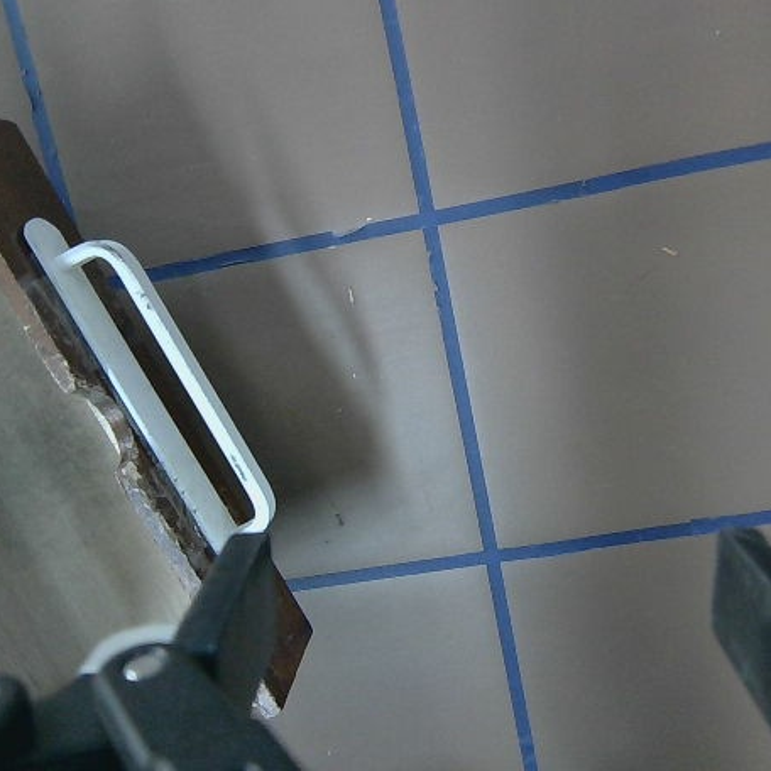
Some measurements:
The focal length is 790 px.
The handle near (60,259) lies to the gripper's left.
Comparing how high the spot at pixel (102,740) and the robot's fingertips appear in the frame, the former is lower.
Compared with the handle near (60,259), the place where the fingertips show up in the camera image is lower.
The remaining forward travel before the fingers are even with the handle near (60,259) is 0.22m.
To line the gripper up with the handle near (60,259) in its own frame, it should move 0.19m left and 0.04m up.
